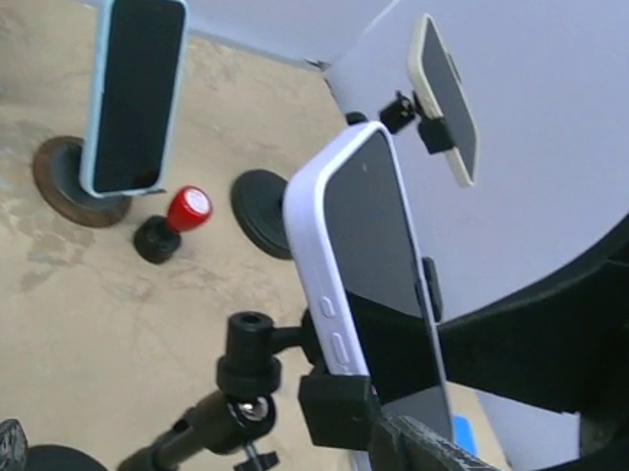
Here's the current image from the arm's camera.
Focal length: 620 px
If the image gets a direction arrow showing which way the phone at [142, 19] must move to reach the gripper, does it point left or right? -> right
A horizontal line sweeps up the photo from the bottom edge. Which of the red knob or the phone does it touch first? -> the red knob
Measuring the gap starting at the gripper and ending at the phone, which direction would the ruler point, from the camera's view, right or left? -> left
